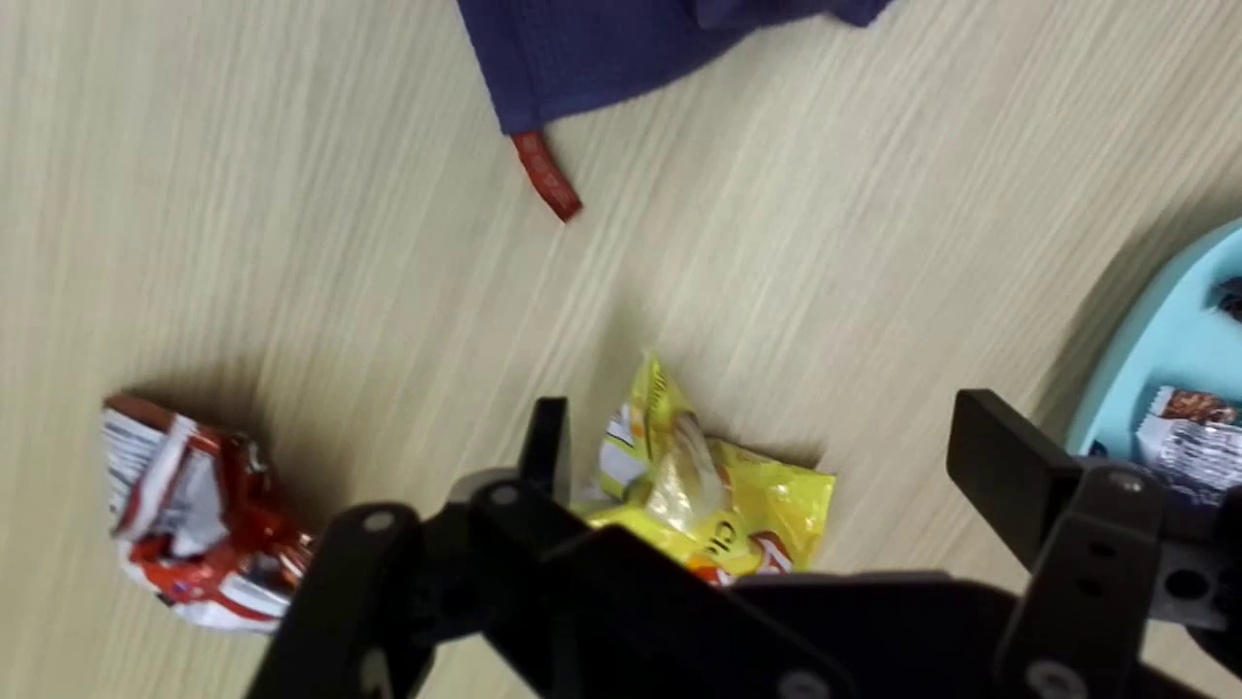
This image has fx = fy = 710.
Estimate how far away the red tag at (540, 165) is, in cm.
29.0
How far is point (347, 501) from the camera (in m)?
0.370
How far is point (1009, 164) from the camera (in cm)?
30.3
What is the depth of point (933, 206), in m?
0.310
